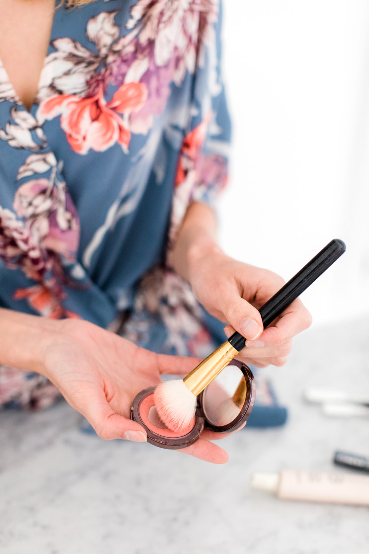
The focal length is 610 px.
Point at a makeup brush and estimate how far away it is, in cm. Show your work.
Position in the image: (202, 375)
Edge pixels: (160, 418), (341, 240)
Size in pixels = sqrt((341 - 160)**2 + (418 - 240)**2) = 254 px
Real size ~ 16.5 cm
Distance from the camera = focal length * real size / size in pixels = 610 * 16.5 / 254 = 39.6 cm
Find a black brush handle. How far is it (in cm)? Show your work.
Position in the image: (294, 287)
Edge pixels: (233, 346), (343, 242)
Size in pixels = sqrt((343 - 233)**2 + (346 - 242)**2) = 151 px
Real size ~ 9.3 cm
Distance from the camera = focal length * real size / size in pixels = 610 * 9.3 / 151 = 37.6 cm
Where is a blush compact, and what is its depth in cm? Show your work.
Position in the image: (209, 409)
Edge pixels: (145, 429), (254, 389)
Size in pixels = sqrt((254 - 145)**2 + (429 - 389)**2) = 116 px
Real size ~ 7.9 cm
Distance from the camera = focal length * real size / size in pixels = 610 * 7.9 / 116 = 41.5 cm
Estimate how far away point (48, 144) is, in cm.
45.1
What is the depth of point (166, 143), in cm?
52.4
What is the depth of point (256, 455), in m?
0.489
